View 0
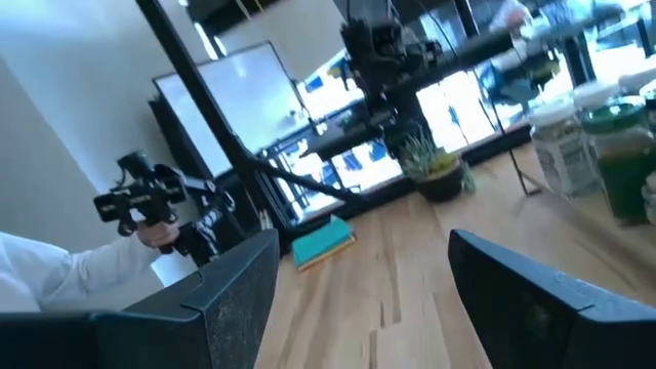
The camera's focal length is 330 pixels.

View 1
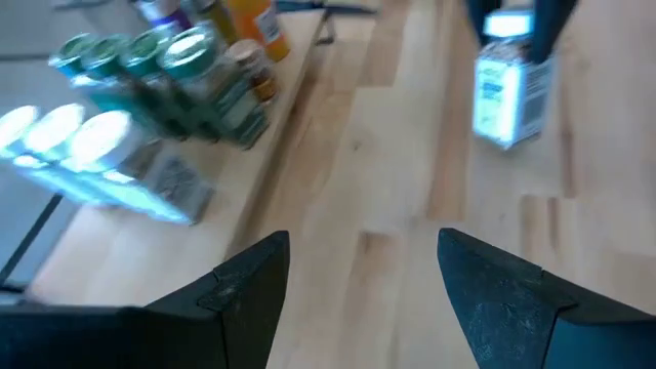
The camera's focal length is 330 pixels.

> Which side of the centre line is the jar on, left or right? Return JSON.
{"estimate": "left"}
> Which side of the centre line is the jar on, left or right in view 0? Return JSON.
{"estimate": "right"}
